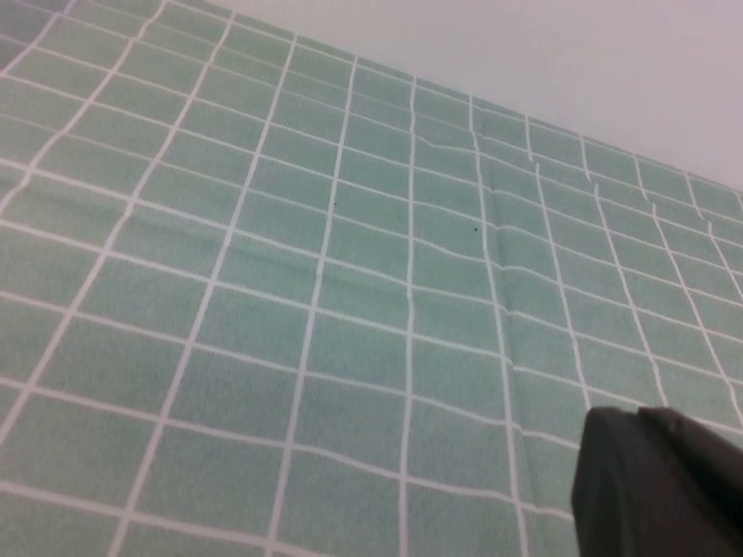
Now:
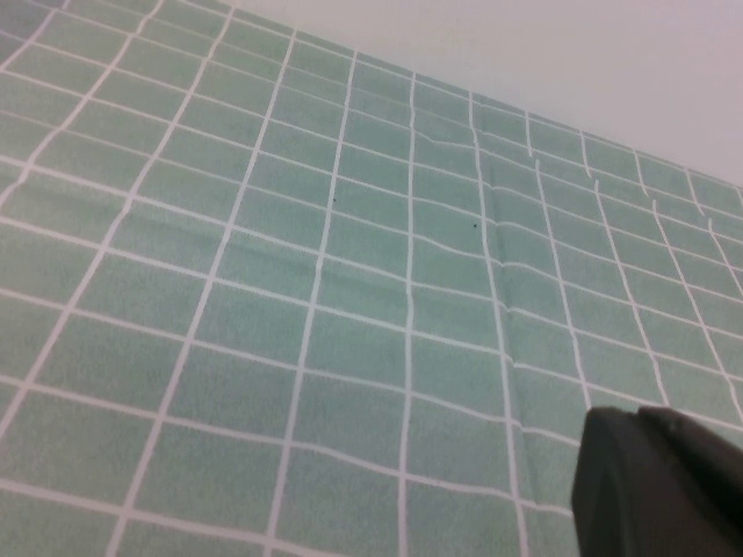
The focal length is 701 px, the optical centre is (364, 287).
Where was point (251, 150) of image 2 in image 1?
[252, 154]
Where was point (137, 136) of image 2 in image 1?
[139, 140]
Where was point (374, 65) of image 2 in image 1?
[374, 69]
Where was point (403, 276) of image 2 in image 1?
[404, 280]
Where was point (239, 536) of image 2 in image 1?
[240, 539]
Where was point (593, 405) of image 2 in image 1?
[593, 406]
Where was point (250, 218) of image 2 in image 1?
[251, 222]
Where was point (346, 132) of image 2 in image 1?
[347, 137]
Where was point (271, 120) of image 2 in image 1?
[272, 124]
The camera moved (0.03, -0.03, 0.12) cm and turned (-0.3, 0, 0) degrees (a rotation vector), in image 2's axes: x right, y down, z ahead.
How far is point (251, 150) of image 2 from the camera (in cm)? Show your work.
Same point in image 1: (252, 154)
Lens distortion: small
Without the rotation = (252, 154) rotated by (0.3, 0, 0) degrees = (252, 150)
Disparity in x = 252 - 251 = 1 px, too small to triangulate
Estimated depth ≈ 47.5 cm
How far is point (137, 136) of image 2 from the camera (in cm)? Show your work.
Same point in image 1: (139, 140)
Lens distortion: small
Without the rotation = (139, 140) rotated by (0.3, 0, 0) degrees = (139, 136)
Disparity in x = 139 - 137 = 2 px, too small to triangulate
Estimated depth ≈ 44.0 cm
